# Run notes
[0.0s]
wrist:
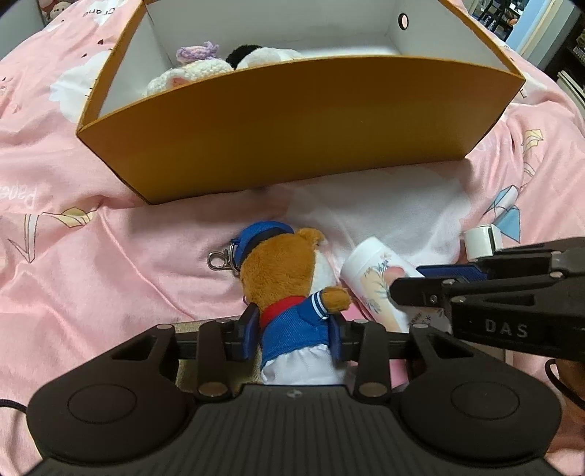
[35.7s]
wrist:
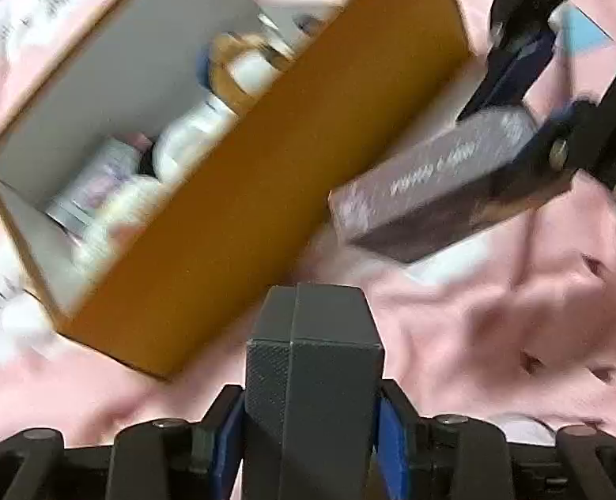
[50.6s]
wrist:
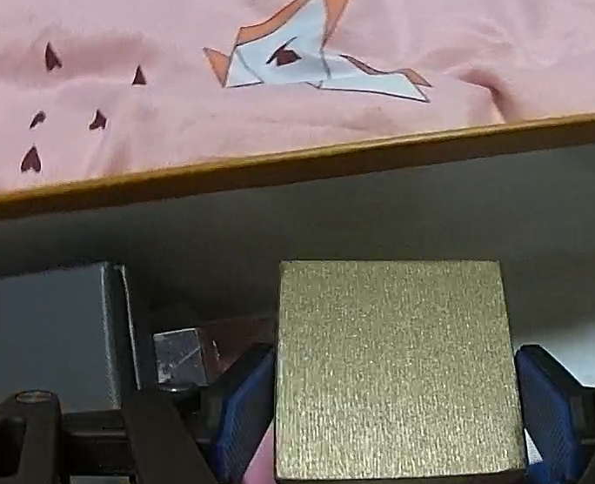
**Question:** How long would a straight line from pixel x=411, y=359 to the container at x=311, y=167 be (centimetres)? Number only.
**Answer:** 5

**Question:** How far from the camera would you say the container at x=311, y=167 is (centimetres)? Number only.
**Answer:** 15

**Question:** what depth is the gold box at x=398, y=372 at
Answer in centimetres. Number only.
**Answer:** 14

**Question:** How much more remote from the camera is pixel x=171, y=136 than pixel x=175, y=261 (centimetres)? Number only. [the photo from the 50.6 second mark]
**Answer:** 8

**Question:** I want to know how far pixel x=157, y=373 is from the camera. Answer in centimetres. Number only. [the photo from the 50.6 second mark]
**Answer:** 19

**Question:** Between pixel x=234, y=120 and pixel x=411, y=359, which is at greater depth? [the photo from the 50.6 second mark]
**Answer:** pixel x=234, y=120

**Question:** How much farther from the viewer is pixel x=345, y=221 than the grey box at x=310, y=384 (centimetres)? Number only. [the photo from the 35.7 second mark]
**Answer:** 9

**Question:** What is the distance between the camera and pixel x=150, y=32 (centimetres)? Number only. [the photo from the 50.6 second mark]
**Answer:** 31

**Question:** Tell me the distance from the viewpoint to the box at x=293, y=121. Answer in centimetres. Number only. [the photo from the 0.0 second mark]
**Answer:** 15

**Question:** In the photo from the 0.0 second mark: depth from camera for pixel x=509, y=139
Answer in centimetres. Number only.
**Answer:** 23

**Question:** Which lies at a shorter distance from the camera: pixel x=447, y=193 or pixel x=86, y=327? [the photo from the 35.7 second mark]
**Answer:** pixel x=447, y=193

